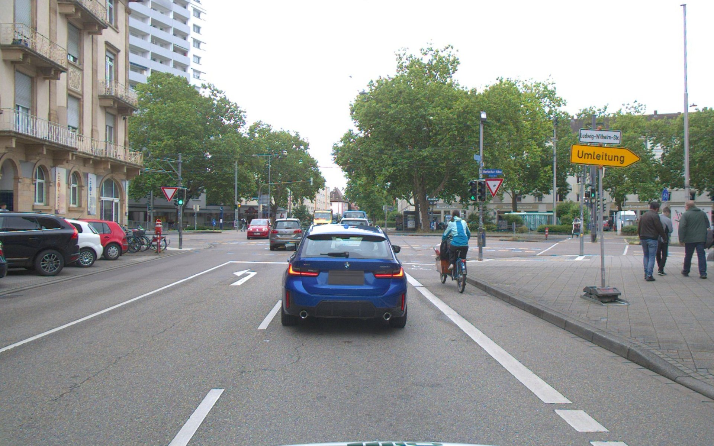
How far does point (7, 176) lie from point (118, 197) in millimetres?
12480

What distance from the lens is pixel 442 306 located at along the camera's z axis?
11191mm

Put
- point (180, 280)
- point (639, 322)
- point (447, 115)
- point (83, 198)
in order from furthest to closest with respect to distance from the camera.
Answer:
1. point (447, 115)
2. point (83, 198)
3. point (180, 280)
4. point (639, 322)

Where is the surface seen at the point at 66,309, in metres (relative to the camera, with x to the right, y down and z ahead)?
(-5.46, 1.57, 11.05)

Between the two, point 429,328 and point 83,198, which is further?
point 83,198

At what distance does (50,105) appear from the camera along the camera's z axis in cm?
2926

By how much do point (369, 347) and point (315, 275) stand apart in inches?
44.0

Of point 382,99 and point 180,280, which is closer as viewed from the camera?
point 180,280

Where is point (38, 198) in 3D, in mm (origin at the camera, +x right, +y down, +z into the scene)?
(-15398, -938, 28456)

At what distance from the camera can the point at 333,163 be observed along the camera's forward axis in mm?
70564

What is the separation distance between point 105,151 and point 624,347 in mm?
32780

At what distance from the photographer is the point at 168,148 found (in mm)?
79175

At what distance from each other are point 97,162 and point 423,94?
39327mm

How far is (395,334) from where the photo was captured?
26.9 feet

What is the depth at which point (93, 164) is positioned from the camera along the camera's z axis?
34.1 m

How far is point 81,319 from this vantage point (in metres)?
9.54

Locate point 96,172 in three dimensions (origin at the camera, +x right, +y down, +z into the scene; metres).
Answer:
(-15.27, -2.56, 34.47)

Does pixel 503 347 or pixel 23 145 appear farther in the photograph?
pixel 23 145

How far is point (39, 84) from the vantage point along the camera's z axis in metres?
28.3

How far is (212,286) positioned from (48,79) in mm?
19965

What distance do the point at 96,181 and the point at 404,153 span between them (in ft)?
124

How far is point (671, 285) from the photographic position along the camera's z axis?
1266 centimetres

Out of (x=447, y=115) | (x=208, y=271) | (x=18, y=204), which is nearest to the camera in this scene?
(x=208, y=271)
